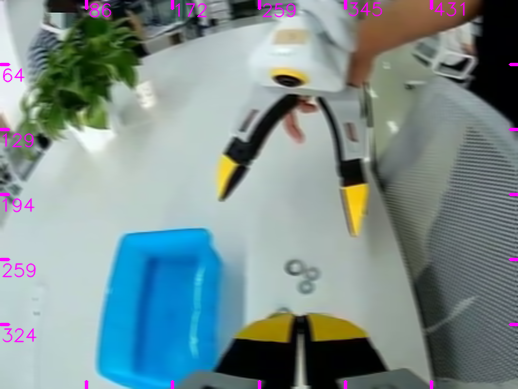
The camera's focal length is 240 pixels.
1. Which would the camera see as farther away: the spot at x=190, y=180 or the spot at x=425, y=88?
the spot at x=190, y=180
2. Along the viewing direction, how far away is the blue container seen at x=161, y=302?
approx. 24.7 cm
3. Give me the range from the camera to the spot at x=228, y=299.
approx. 23.8 cm
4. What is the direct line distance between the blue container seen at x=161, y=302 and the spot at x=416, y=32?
approx. 41.8 cm
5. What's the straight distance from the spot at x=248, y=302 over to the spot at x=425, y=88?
approx. 31.5 cm
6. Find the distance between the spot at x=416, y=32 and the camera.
approx. 17.8 cm
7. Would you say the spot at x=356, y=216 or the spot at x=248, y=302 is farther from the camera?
the spot at x=248, y=302
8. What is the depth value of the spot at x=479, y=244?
approx. 15.4 cm
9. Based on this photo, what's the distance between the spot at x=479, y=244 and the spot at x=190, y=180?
approx. 38.9 cm
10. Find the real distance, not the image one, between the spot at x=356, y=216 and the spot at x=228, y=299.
approx. 15.4 cm
